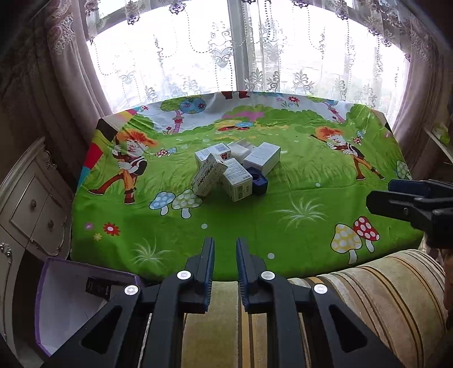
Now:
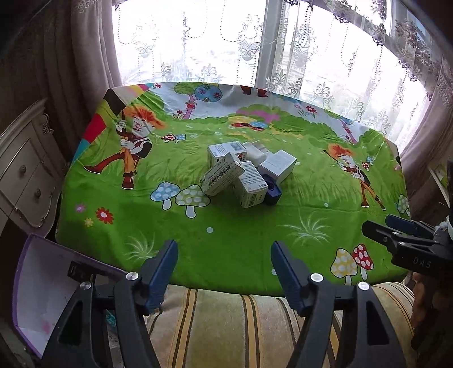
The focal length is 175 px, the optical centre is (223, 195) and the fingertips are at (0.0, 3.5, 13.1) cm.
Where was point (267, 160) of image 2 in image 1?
[252, 154]
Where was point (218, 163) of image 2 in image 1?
[203, 165]
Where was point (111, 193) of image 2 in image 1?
[114, 209]
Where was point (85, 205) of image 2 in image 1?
[92, 223]
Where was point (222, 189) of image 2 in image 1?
[211, 188]
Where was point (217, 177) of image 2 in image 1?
[203, 178]
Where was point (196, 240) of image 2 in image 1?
[192, 237]
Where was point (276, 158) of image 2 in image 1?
[260, 150]
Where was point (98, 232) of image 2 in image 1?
[106, 245]
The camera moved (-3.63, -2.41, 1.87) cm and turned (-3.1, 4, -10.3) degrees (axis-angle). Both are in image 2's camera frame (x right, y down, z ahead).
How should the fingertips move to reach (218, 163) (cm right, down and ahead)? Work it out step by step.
Match in image 1: (203, 165)
Lens distortion: small
Corrected for the turn = (203, 165) rotated by (3.1, -4, 10.3) degrees = (197, 151)
Shift in x = 197 − 218 = -21 px
Pixels from centre = 197 − 223 = -26 px
Depth = (focal length × move right − pixels from centre × move ahead) ÷ shift = (175 × (-3.63) − (-26) × 1.87) ÷ (-21) = (-635.25 − (-48.62)) ÷ (-21) = -586.63 ÷ (-21) = 27.9 cm
Right of the camera = (x − centre x) × depth ÷ focal length = (218 − 223) × 27.9 ÷ 175 = -0.8 cm
Down from the camera = (y − centre y) × depth ÷ focal length = (163 − 195) × 27.9 ÷ 175 = -5.1 cm
Offset = (right, down, depth) − fingertips = (-0.8, -5.1, 27.9) − (0.0, 3.5, 13.1) = (-0.8, -8.6, 14.8) cm
Between the fingers? no
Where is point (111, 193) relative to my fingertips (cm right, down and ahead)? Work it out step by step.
Match in image 1: (114, 209)
Lens distortion: significant, but it mostly cancels in the depth
Corrected for the turn = (114, 209) rotated by (3.1, -4, 10.3) degrees = (96, 178)
Shift in x = 96 − 111 = -15 px
Pixels from centre = 96 − 223 = -127 px
Depth = (focal length × move right − pixels from centre × move ahead) ÷ shift = (175 × (-3.63) − (-127) × 1.87) ÷ (-15) = (-635.25 − (-237.49)) ÷ (-15) = -397.76 ÷ (-15) = 26.5 cm
Right of the camera ≈ -20.0 cm
Down from the camera ≈ -0.4 cm
Offset = (right, down, depth) − fingertips = (-20.0, -0.4, 26.5) − (0.0, 3.5, 13.1) = (-20.0, -3.9, 13.4) cm
Between the fingers? no
